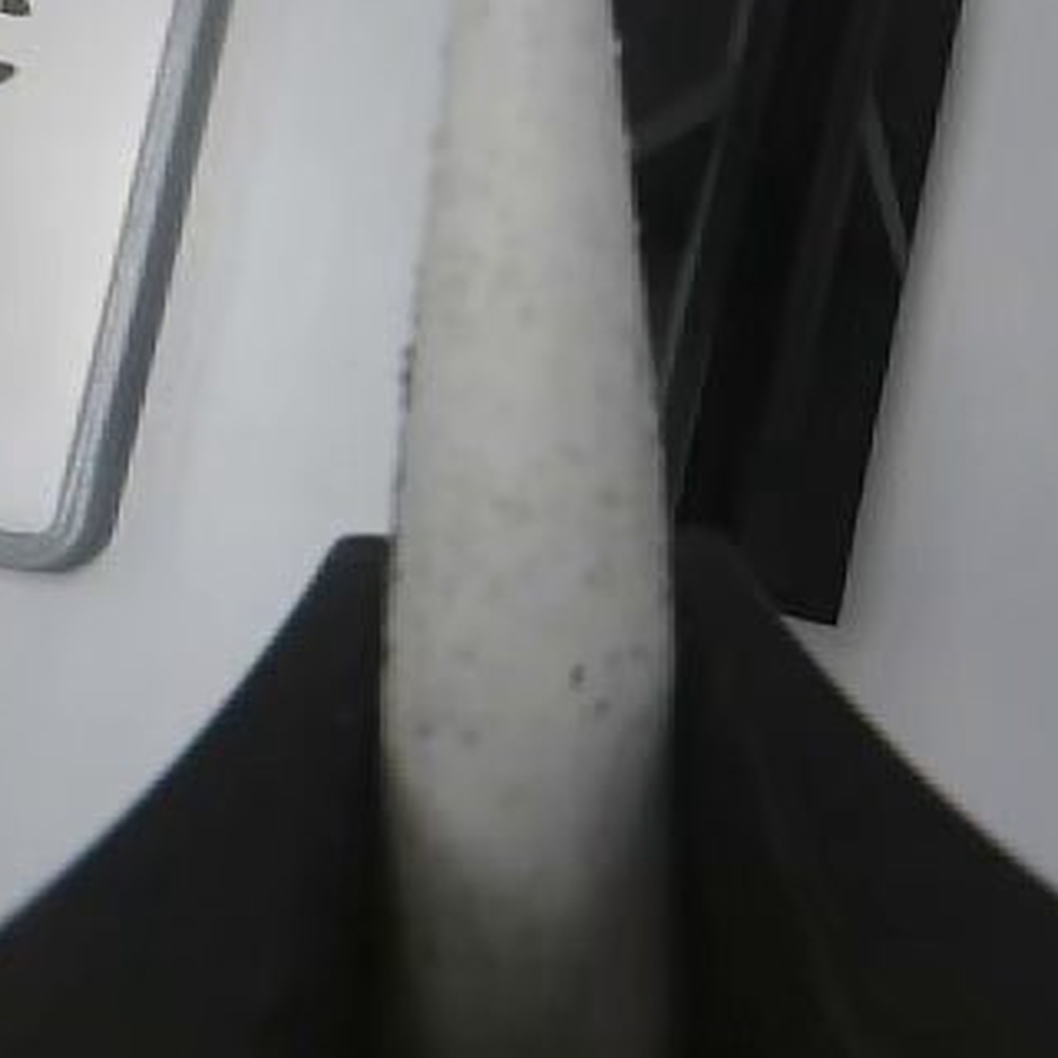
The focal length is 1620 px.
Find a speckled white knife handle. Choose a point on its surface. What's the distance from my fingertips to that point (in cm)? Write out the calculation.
Where the fingertips would meet: at (533, 666), depth ≈ 12.1 cm
Speckled white knife handle: at (530, 633), depth ≈ 9.6 cm
Ahead = object depth − fingertip depth = 9.6 − 12.1 = -2.5 cm
Right of the fingertips ≈ 0.0 cm
Down from the fingertips ≈ -0.7 cm
Total distance = √(ahead² + right² + down²) = √((-2.5)² + 0.0² + (-0.7)²) = 2.6 cm
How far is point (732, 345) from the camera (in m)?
0.239
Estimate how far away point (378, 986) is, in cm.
9.5
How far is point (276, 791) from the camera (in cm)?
8.4
